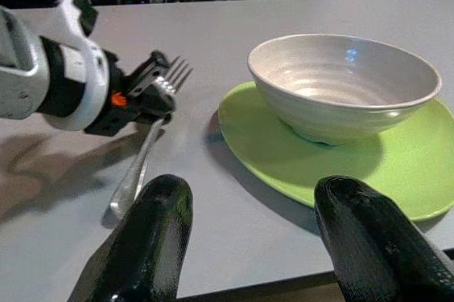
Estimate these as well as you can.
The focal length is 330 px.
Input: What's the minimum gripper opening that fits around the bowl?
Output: 5.2 inches
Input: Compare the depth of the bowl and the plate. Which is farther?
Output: The bowl
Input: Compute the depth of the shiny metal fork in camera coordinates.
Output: 9.9 inches
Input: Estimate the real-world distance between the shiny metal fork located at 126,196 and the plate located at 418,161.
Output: 9.3 inches
